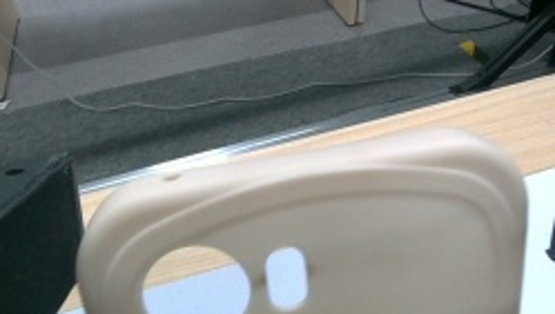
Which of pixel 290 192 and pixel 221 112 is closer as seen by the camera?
pixel 290 192

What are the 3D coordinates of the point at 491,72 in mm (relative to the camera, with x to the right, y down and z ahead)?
(600, -238, 1341)

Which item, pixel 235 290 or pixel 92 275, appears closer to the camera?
pixel 92 275

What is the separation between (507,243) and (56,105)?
1.562 metres

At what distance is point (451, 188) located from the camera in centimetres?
8.4

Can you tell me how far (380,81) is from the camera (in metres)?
1.481

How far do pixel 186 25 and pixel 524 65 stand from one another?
1.155 meters

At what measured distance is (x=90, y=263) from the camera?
8.1 centimetres

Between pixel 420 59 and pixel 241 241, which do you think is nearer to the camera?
pixel 241 241

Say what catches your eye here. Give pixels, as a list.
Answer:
- phone case [304, 275]

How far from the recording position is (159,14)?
1834 mm

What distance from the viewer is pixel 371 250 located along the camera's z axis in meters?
0.086

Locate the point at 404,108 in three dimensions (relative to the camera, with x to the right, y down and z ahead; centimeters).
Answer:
(36.6, -14.2, 138.7)

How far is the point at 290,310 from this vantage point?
3.48 inches

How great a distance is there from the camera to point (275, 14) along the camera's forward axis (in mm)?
1794

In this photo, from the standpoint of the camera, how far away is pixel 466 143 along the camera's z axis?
0.085m
